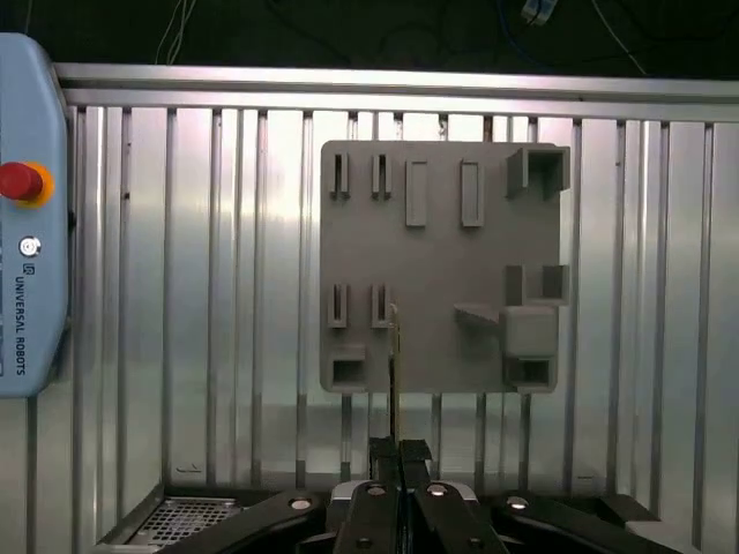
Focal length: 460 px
the grey tray at pixel (x=439, y=247) distance from lens (inches)	16
pixel (x=443, y=528) camera range (inches)	4
depth of pixel (x=601, y=217) (inches)	16
depth at pixel (x=255, y=426) (inches)	16
